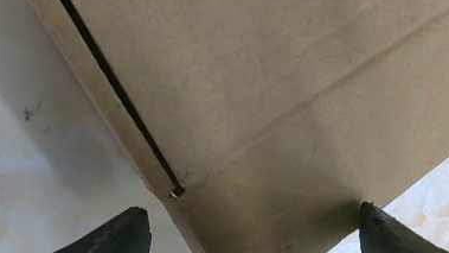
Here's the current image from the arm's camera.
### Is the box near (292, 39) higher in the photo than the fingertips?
Yes.

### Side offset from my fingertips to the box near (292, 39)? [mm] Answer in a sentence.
The horizontal offset in the image from the tool tip to the box near (292, 39) is 10mm to the right.

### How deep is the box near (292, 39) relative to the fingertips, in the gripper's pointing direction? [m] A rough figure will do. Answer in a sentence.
In the gripper's forward direction, the gap from the tips to the box near (292, 39) measures 0.02m.

